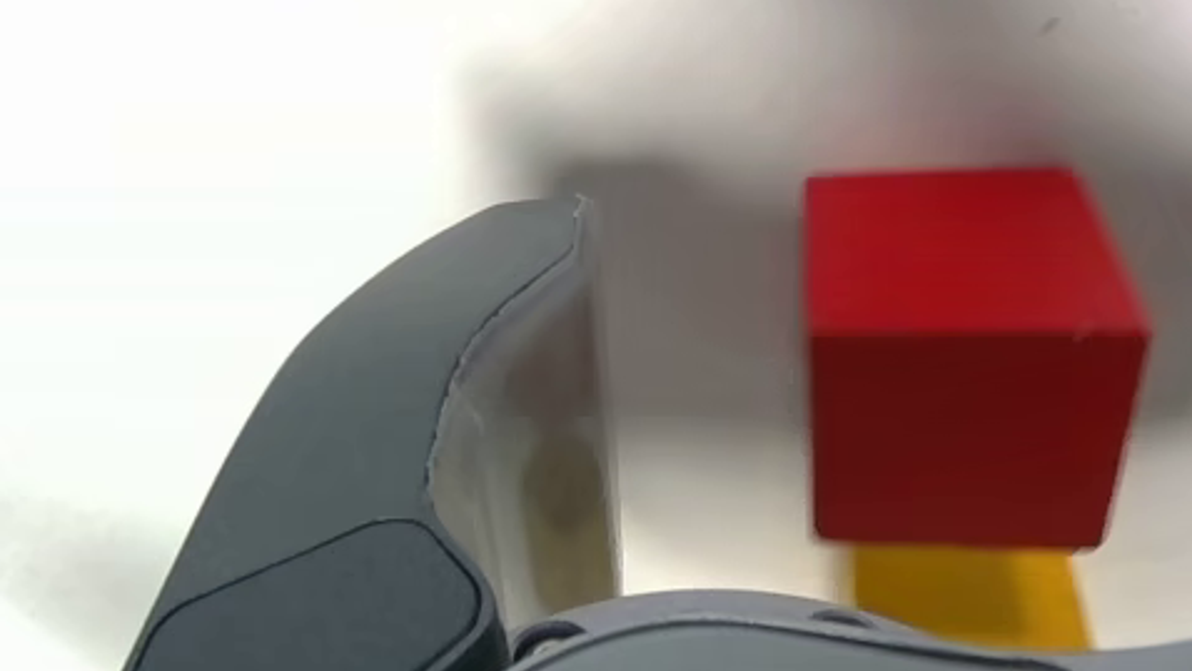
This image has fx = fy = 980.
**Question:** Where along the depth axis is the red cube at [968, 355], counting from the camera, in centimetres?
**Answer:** The red cube at [968, 355] sits about 11.6 cm away.

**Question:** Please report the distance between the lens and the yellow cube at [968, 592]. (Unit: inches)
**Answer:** Approximately 6.8 in.

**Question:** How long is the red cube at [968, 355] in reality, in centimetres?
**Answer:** Best guess, 5.4 cm.

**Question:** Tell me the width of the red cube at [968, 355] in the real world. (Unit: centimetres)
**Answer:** Around 3.9 cm, I'd say.

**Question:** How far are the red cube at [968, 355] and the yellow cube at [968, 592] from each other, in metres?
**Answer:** I get 0.077 m.

